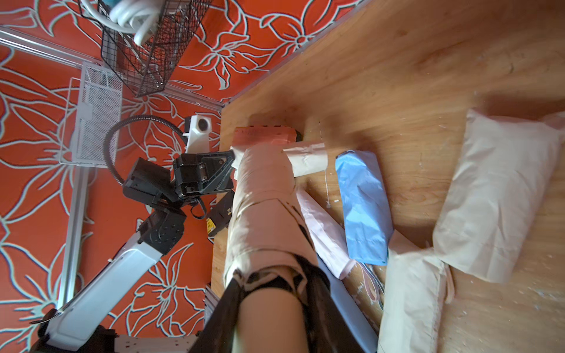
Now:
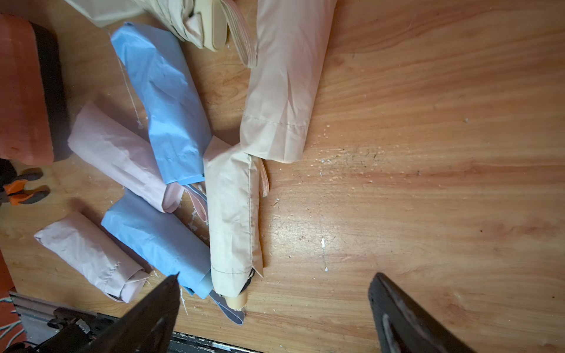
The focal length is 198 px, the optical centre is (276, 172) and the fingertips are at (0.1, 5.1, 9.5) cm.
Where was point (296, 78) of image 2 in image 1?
[509, 209]
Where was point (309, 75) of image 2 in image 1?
[525, 208]
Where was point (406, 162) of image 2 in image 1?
out of view
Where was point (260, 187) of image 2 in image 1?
[446, 293]
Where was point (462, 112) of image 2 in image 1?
out of view
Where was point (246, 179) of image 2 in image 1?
[435, 281]
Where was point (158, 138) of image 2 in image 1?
[353, 223]
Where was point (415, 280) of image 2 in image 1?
out of view
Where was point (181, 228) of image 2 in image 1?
[349, 298]
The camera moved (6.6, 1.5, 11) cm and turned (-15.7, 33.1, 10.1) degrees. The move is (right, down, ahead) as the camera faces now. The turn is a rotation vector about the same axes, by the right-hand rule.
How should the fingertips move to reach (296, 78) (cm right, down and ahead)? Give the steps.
Same point in image 1: (509, 209)
Lens distortion: small, but non-square pixels can throw off triangulation
Estimated depth ≈ 17.7 cm
Right of the camera ≈ 1.8 cm
Down from the camera ≈ -7.8 cm
Offset = (right, down, depth) - fingertips = (1.8, -7.8, 17.7) - (0.1, 5.1, 9.5) = (1.7, -12.9, 8.2) cm
Is that point where the fingertips would close? no
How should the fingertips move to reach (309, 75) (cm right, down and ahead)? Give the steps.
Same point in image 1: (525, 208)
Lens distortion: small, but non-square pixels can throw off triangulation
Estimated depth ≈ 18.1 cm
Right of the camera ≈ 3.0 cm
Down from the camera ≈ -8.3 cm
Offset = (right, down, depth) - fingertips = (3.0, -8.3, 18.1) - (0.1, 5.1, 9.5) = (2.9, -13.4, 8.6) cm
Is that point where the fingertips would close? no
